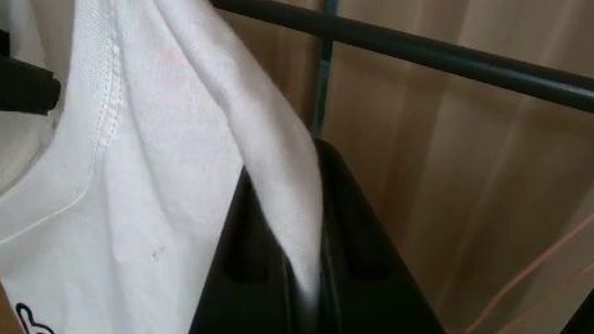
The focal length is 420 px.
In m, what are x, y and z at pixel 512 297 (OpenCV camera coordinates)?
(0.343, 0.209, 0.688)

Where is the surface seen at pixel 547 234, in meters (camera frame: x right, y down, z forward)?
(0.344, 0.094, 0.599)

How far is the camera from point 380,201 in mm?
722

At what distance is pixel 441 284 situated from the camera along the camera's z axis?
75.3 centimetres

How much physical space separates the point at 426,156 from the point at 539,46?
0.692ft

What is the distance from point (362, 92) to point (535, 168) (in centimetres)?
24.7

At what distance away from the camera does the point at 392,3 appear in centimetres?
52.2

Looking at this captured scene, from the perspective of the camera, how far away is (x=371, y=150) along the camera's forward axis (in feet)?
2.205

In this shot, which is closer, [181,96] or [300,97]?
[181,96]

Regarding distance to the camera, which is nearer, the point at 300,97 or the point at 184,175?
the point at 184,175

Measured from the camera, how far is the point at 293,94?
68.2 cm

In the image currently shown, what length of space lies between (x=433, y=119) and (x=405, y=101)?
4.6 cm

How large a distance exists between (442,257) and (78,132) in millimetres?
674

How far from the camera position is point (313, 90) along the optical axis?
0.669 m

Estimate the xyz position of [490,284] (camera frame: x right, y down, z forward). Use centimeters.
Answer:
(31.4, 19.2, 69.9)

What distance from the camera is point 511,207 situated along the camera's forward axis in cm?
60.7

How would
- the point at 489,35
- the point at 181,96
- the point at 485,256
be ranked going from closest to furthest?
the point at 181,96 → the point at 489,35 → the point at 485,256

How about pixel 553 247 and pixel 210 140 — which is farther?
pixel 553 247

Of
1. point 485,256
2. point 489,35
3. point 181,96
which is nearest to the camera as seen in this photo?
point 181,96

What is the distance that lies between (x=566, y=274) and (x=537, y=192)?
0.140 meters

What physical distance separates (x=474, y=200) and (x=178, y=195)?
1.906 ft

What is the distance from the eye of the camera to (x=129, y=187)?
147 mm

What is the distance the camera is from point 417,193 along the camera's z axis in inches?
26.54
